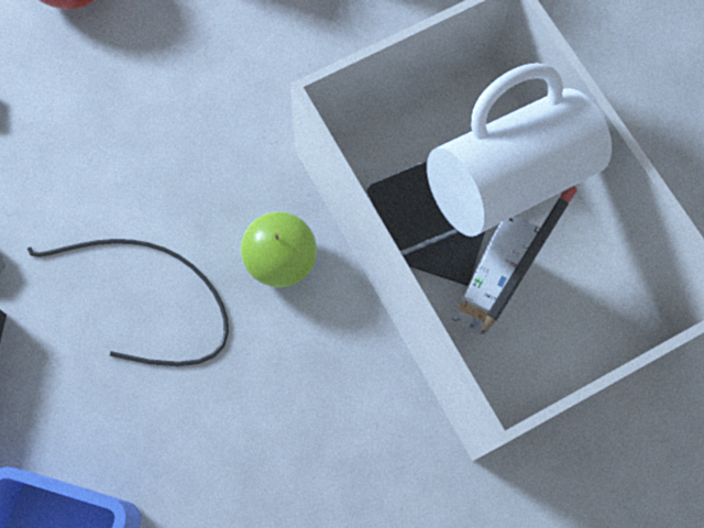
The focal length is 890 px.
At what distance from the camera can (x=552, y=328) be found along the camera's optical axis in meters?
0.731

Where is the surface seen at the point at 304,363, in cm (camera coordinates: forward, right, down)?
(71.9, -3.9, 8.1)

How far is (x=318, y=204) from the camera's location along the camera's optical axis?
0.760 m

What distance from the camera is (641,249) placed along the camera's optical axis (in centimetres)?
70.7

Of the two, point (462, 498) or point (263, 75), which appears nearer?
point (462, 498)

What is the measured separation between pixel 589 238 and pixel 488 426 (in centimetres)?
23.4

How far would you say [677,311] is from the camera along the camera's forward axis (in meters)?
0.703

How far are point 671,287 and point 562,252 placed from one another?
9.5cm

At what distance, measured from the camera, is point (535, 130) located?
2.019 feet

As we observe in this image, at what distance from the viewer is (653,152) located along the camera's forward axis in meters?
0.783

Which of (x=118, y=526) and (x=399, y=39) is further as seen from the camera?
(x=399, y=39)

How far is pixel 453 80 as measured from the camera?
31.31 inches

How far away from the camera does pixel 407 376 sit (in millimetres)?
718

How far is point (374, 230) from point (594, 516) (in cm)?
28.3

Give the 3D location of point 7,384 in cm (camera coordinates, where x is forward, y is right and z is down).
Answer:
(70.7, -27.7, 9.7)

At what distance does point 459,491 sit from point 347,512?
89 millimetres

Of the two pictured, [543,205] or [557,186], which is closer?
[557,186]
